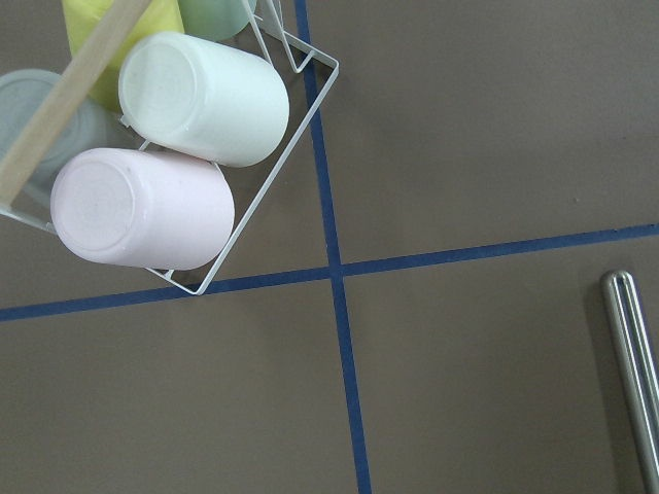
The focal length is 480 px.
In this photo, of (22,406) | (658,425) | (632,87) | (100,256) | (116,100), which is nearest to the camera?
(100,256)

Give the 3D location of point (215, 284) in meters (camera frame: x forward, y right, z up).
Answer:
(0.390, -0.093, -0.028)

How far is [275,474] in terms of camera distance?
14.54 inches

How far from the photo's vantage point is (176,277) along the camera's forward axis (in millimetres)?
390

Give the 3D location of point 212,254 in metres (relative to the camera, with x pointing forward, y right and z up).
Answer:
(0.294, -0.072, -0.003)

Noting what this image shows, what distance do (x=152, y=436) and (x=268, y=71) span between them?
286 mm

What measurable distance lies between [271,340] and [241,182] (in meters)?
0.13

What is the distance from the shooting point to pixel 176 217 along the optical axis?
0.25 meters

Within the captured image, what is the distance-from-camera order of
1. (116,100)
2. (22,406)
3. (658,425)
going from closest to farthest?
(116,100) → (658,425) → (22,406)

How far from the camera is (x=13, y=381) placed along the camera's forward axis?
0.38m

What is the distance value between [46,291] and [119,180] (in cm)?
21.9

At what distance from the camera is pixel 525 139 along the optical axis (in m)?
0.41

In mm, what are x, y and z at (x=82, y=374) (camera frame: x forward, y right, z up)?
(381, -197, -99)

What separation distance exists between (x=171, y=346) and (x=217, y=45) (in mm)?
235

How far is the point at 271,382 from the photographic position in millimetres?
379

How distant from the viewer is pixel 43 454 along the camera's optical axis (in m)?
0.37

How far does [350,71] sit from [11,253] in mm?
323

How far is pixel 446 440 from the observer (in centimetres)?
37.2

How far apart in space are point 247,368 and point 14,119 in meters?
0.23

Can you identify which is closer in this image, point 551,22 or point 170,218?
point 170,218

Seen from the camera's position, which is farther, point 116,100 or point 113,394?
point 113,394

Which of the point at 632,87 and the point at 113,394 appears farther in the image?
the point at 632,87

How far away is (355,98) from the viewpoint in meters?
0.41
